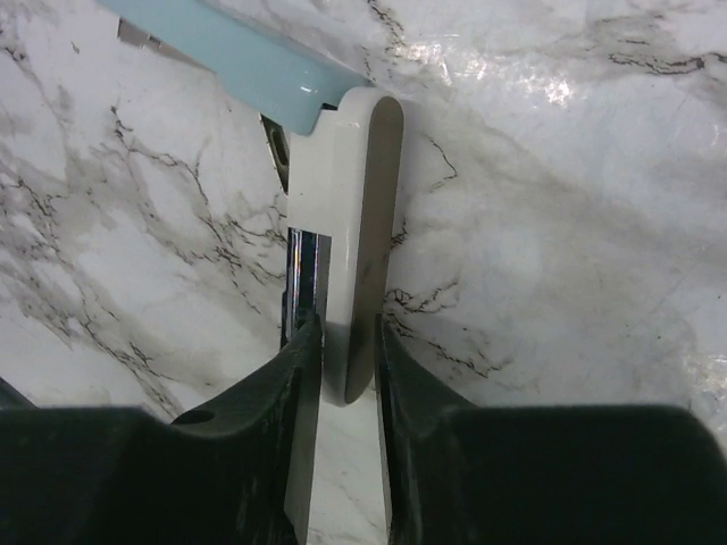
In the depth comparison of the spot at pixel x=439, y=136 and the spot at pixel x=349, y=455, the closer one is the spot at pixel x=439, y=136.
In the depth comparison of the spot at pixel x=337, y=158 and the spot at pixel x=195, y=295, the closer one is the spot at pixel x=337, y=158.
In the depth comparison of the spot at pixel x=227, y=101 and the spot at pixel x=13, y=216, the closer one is the spot at pixel x=227, y=101.
